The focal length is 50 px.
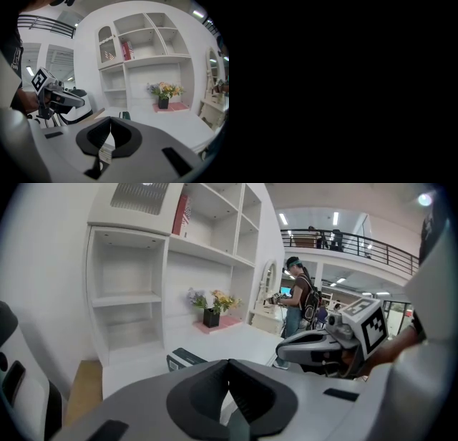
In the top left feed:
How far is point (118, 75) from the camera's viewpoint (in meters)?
0.76

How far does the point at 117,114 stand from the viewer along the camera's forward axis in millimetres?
539

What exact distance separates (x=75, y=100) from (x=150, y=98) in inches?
30.17

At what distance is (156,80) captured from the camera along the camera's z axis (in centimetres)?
54.6

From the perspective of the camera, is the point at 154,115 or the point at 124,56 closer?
the point at 154,115

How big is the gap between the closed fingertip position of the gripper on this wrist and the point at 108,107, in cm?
61.2

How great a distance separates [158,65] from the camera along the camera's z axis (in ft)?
1.65

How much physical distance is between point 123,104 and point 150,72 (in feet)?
1.84

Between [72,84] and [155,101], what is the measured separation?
5815 millimetres

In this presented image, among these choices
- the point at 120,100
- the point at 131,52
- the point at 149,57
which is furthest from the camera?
the point at 120,100

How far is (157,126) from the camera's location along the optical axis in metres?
0.28

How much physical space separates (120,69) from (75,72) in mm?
1296

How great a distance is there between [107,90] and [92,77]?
554mm

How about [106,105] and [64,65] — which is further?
[64,65]

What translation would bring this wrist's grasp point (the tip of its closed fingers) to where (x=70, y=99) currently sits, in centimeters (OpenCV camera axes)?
(-10.9, -3.2, 2.0)

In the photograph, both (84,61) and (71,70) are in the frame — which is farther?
(71,70)

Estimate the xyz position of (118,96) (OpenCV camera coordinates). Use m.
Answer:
(0.102, 0.074, 0.819)

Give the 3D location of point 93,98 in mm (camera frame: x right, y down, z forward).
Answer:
(-387, 138, 1083)

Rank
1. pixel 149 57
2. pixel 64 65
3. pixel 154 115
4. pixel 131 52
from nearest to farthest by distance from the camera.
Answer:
1. pixel 149 57
2. pixel 154 115
3. pixel 131 52
4. pixel 64 65

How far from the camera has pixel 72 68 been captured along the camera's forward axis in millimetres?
2938

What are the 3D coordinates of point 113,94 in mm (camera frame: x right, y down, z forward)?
(9, 53, 827)

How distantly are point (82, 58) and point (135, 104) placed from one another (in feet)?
4.75

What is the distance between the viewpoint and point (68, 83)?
15.134ft

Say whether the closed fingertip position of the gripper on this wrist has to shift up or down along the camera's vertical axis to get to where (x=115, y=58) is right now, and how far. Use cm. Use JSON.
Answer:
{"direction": "up", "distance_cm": 37.0}

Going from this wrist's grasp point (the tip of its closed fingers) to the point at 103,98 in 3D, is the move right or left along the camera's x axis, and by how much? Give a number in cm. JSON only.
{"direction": "left", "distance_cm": 9.9}

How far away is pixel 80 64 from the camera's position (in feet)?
3.66

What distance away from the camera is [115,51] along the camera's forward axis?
461mm
